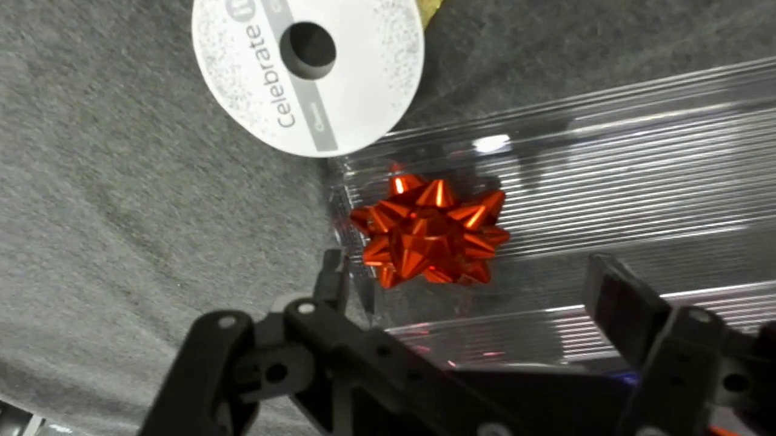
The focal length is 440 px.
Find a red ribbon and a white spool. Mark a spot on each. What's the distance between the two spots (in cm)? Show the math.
Red ribbon: pixel (430, 238), depth ≈ 18.8 cm
White spool: pixel (364, 108), depth ≈ 16.9 cm
Gap across the image ≈ 5.7 cm
Depth gap = 18.8 - 16.9 = 1.9 cm
Total distance = √(gap across the image² + depth gap²) = √(5.7² + 1.9²) = 6.0 cm
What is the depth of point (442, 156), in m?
0.20
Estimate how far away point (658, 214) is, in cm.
20.6
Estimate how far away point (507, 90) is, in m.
0.18
